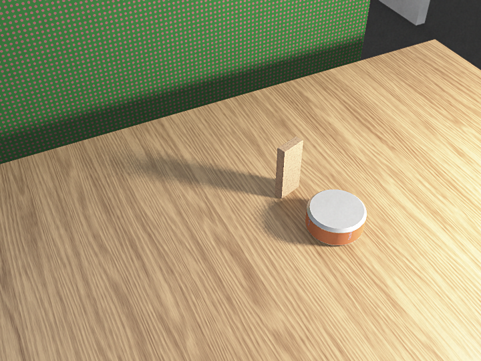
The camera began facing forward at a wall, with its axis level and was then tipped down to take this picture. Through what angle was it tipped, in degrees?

44

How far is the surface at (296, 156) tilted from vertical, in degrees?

0

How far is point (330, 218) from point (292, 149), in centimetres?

11.3

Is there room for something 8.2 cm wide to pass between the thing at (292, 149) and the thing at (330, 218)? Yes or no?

No

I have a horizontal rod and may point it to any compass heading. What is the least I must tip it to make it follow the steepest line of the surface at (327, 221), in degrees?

0

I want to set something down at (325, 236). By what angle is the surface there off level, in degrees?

90

